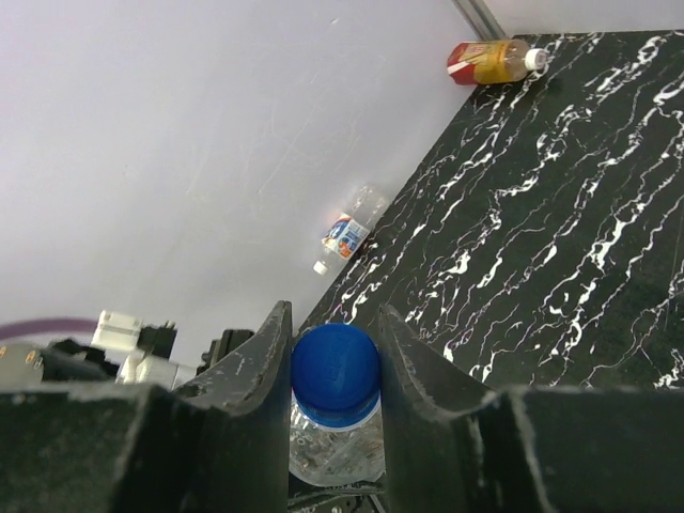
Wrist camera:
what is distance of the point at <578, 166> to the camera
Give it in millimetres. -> 560
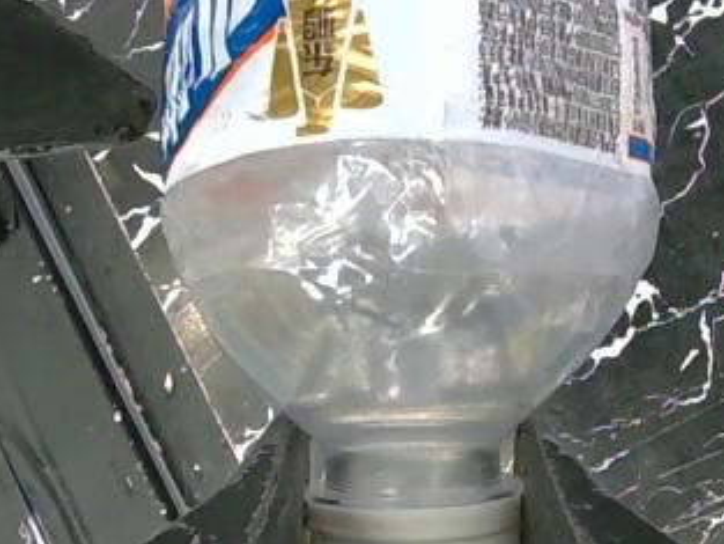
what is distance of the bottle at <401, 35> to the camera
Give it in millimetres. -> 99
